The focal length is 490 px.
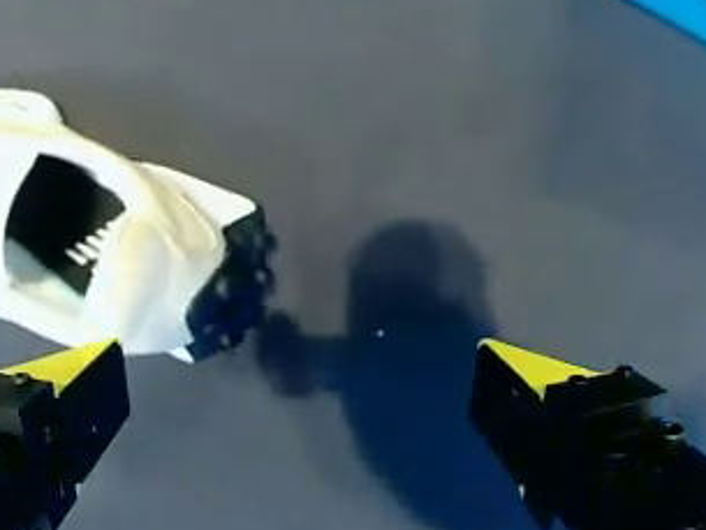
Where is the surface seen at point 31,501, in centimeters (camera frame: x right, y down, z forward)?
(-5.4, 4.6, 6.6)

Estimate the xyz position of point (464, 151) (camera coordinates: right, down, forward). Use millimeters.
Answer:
(61, -60, 254)

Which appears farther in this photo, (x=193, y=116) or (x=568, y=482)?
(x=193, y=116)

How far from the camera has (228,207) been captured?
0.789 ft

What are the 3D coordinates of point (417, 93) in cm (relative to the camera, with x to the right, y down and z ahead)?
(3.7, -9.2, 25.3)

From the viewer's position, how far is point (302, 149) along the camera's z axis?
0.834 feet

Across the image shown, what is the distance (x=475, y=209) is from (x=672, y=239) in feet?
0.44

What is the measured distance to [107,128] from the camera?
254 millimetres

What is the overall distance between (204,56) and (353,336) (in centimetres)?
17.9

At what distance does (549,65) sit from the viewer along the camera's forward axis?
9.94 inches

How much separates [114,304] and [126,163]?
61 mm

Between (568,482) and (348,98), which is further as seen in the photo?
(348,98)

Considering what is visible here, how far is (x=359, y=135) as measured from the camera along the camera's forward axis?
0.833ft

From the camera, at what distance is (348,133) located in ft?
0.83

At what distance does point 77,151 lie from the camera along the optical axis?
17.3cm

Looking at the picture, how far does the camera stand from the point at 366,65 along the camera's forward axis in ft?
0.83

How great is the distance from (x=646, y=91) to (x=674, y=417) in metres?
0.21

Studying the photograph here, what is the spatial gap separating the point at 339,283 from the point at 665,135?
0.726ft

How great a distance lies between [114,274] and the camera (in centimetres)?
15.4

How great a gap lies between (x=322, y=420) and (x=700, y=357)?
0.795 feet
